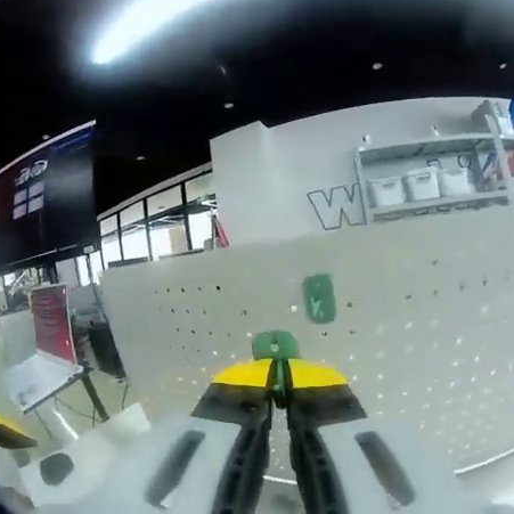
What gripper opening do I need for the mounted hook located at (320, 298)?

2.7 centimeters.

the green hook located at (276, 347) or the pegboard nearer to camera

The green hook.

